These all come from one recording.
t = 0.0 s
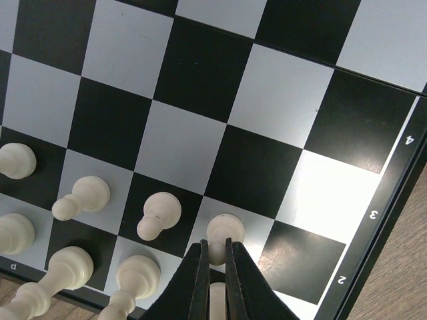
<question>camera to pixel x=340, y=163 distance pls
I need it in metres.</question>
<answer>0.102 m</answer>
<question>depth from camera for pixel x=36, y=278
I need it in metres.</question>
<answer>0.129 m</answer>
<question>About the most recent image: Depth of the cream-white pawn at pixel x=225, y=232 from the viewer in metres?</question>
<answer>0.106 m</answer>
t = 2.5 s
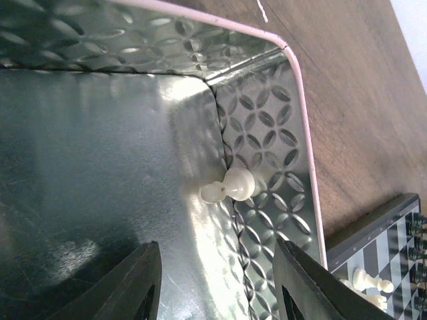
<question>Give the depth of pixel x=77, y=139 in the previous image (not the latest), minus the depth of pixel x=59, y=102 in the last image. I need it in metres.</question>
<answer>0.028 m</answer>
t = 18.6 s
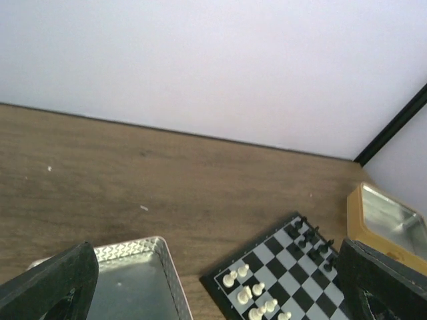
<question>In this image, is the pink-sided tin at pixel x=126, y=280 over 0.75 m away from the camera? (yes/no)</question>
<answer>No</answer>
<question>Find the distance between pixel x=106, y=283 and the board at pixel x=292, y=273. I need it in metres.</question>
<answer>0.308 m</answer>
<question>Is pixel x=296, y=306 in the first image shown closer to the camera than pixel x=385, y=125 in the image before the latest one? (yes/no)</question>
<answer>Yes</answer>
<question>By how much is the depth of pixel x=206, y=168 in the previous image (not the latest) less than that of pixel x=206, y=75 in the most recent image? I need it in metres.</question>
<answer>0.485 m</answer>
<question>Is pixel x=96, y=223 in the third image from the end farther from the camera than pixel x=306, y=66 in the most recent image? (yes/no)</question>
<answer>No</answer>
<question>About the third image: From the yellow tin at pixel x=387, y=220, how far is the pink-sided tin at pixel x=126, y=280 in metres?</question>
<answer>0.684 m</answer>
